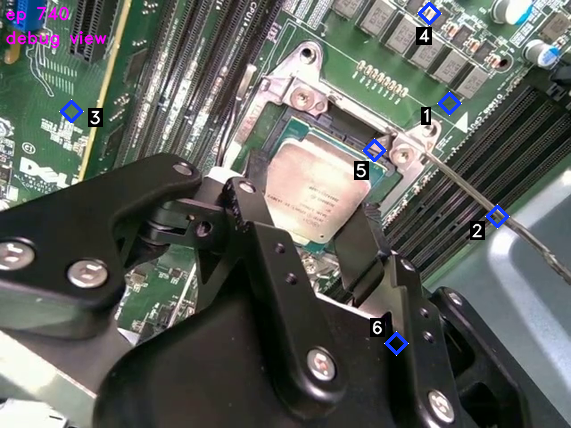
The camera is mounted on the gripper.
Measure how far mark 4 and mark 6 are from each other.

10.3cm

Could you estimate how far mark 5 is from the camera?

14.2cm

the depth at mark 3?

13.5cm

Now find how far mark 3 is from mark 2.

15.4cm

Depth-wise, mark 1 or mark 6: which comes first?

mark 6

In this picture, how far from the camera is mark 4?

11.4cm

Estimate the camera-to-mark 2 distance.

10.4cm

